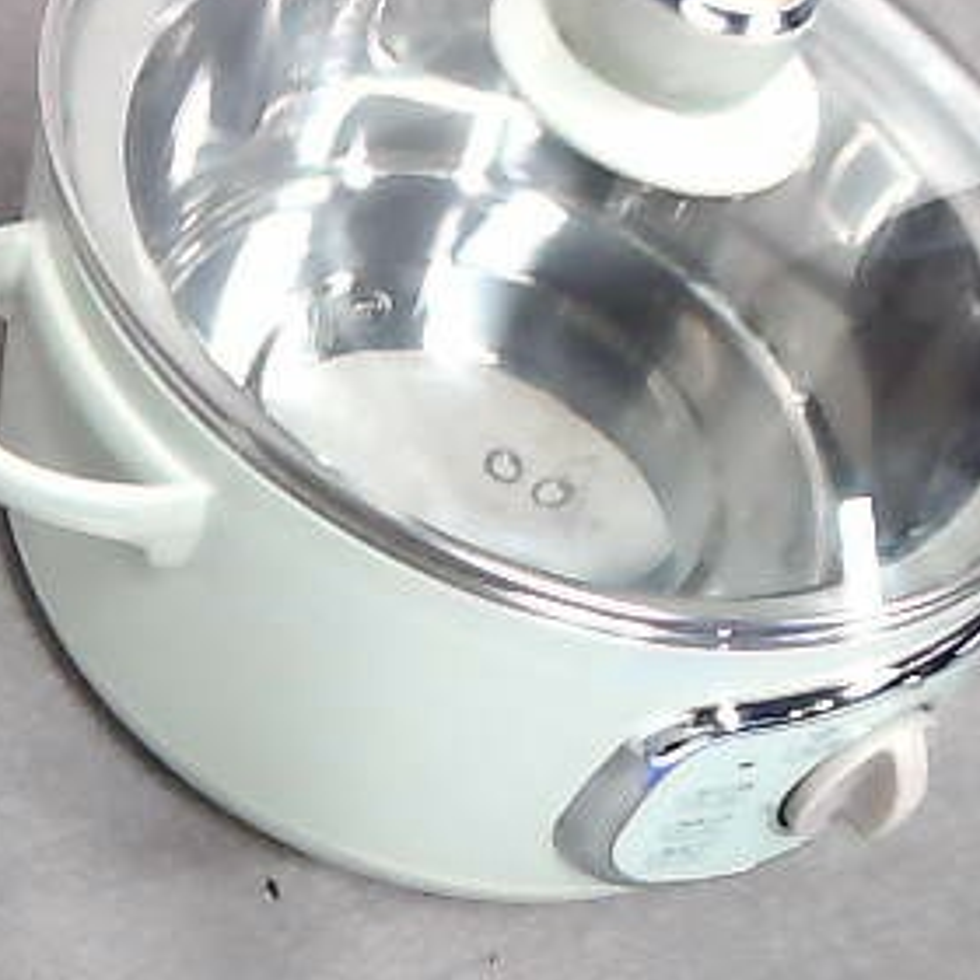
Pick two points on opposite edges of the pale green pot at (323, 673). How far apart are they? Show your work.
Physical span ≈ 21.6 cm
Edges: (40, 80), (978, 653)
Apparent span = √((978 - 40)² + (653 - 80)²) = 1099 px
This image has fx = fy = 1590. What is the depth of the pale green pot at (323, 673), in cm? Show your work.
Distance from the camera = focal length × physical span / apparent span = 1590 × 21.6 / 1099 = 31.3 cm
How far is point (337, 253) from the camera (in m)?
0.441
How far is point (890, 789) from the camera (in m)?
0.336
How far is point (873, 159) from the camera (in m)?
0.409
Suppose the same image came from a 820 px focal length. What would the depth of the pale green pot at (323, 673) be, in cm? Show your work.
Distance from the camera = focal length × physical span / apparent span = 820 × 21.6 / 1099 = 16.1 cm
